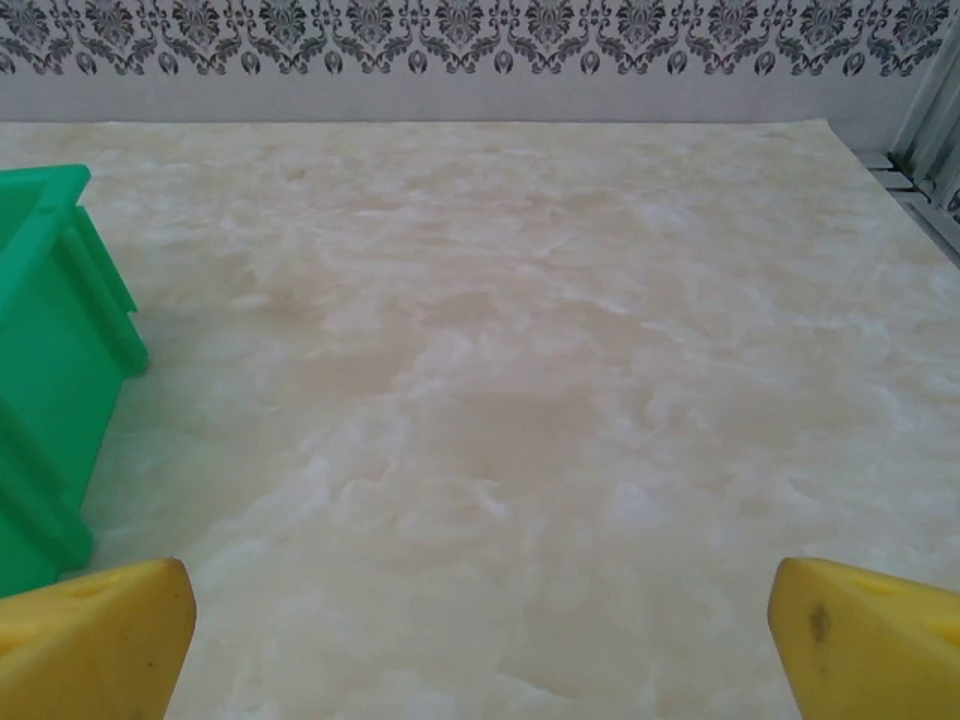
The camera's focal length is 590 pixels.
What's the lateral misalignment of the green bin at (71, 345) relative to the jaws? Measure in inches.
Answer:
6 in left
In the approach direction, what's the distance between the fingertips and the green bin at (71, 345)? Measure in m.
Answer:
0.12 m
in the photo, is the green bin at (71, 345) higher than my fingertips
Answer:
yes
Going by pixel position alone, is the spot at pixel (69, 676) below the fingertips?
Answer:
yes
